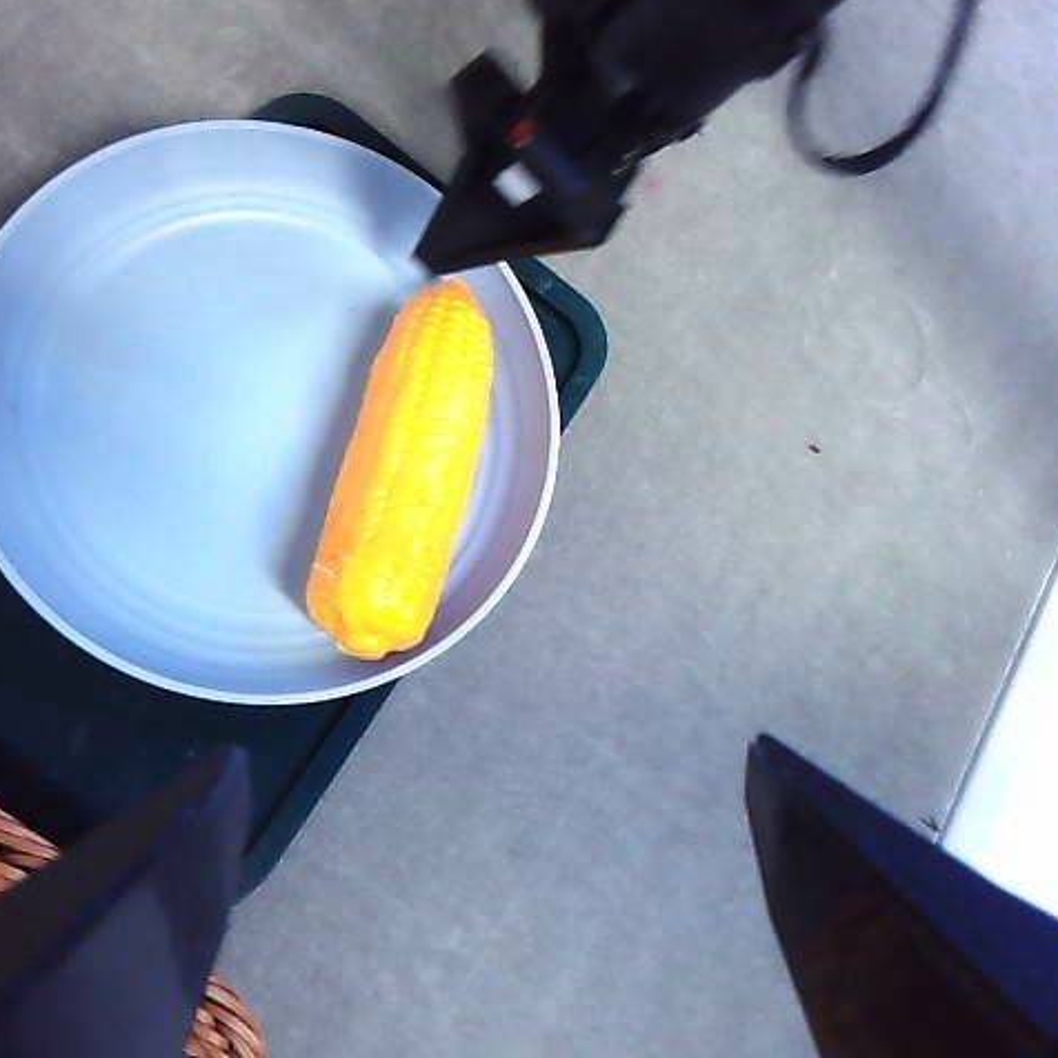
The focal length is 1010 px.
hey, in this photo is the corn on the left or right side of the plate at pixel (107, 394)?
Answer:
Right.
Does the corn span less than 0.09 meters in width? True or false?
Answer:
True.
